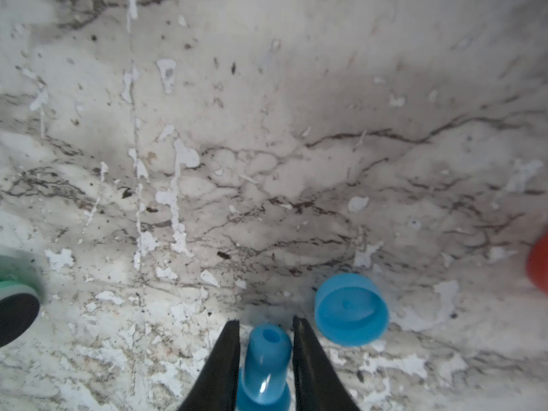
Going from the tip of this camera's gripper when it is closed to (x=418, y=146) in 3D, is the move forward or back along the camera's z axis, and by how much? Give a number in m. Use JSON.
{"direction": "back", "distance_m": 0.020}

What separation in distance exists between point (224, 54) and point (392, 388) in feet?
0.467

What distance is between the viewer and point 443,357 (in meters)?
0.099

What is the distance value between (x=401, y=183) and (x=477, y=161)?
0.072ft

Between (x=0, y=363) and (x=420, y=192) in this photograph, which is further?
(x=0, y=363)

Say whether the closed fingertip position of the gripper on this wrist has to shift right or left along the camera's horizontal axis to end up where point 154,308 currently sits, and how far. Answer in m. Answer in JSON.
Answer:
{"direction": "left", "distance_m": 0.051}

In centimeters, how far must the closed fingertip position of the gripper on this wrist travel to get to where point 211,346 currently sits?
3.1

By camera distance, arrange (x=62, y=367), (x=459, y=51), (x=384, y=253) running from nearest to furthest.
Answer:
(x=459, y=51), (x=384, y=253), (x=62, y=367)

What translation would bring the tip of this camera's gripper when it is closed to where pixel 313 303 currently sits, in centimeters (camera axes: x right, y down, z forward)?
(2.1, -1.2, 0.1)

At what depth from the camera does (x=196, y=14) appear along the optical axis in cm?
6.8

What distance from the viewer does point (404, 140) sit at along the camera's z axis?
75mm

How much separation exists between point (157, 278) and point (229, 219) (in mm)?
45

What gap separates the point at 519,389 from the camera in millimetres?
100

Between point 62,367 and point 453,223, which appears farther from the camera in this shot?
point 62,367

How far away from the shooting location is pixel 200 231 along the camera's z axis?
90 mm

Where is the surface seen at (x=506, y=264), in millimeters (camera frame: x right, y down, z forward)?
(80, 19, 84)

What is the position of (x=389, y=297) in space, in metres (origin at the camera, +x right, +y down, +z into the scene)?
(0.044, 0.033, 0.092)

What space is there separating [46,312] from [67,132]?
93 millimetres

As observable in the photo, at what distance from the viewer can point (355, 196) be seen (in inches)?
3.20

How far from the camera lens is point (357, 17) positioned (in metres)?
0.066

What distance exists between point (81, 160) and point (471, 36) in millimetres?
133

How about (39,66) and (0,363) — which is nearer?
(39,66)

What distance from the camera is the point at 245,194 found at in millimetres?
84

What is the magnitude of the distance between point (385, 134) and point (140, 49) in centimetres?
8.3

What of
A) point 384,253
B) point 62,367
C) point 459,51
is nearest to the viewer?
point 459,51

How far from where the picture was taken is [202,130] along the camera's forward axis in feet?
0.257

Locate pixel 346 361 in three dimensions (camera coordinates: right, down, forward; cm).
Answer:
(3.1, 6.4, 10.4)
